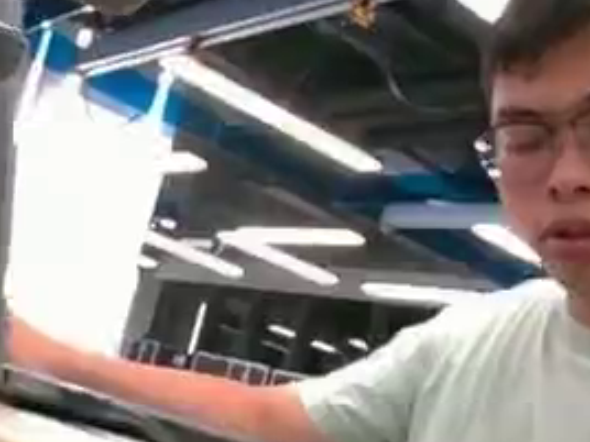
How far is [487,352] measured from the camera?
776 mm

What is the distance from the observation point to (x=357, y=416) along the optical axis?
85.9cm

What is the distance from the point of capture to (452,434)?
30.12 inches

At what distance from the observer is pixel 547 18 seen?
0.626 meters

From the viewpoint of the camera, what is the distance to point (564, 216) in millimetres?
636

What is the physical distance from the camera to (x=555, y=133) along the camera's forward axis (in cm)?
63.1

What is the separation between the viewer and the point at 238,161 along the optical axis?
4444 millimetres
